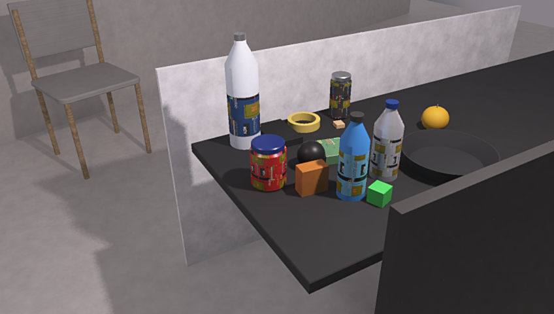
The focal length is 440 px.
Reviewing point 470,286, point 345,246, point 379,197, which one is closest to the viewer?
point 470,286

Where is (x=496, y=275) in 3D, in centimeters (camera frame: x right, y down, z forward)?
(35.3, 19.0, 70.6)

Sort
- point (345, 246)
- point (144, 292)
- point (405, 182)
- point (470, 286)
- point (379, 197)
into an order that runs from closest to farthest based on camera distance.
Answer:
point (470, 286), point (345, 246), point (379, 197), point (405, 182), point (144, 292)

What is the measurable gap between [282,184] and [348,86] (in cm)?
44.7

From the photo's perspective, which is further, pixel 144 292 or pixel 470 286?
pixel 144 292

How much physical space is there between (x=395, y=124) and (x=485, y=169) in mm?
438

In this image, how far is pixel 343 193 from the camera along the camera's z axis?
3.286ft

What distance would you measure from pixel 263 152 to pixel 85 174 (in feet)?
5.435

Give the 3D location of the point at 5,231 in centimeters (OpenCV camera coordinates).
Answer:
(-122.0, 33.3, 197.0)

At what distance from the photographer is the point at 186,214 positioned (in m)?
1.644

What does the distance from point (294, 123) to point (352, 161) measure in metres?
0.392

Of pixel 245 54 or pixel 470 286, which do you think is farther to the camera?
pixel 245 54

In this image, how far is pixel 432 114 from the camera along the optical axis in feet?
4.161

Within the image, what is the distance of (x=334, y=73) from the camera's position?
1.342 metres

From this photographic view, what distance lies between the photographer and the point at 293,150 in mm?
1215

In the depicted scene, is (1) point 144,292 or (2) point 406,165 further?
(1) point 144,292

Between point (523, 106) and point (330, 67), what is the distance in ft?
2.218

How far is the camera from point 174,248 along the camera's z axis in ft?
6.096

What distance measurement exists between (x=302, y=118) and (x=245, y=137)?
0.250 meters

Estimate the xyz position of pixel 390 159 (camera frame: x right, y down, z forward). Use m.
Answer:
(0.270, 0.007, 1.043)

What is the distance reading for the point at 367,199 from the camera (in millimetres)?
999

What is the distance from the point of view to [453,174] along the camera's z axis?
1019 millimetres

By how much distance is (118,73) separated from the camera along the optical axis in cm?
240.7
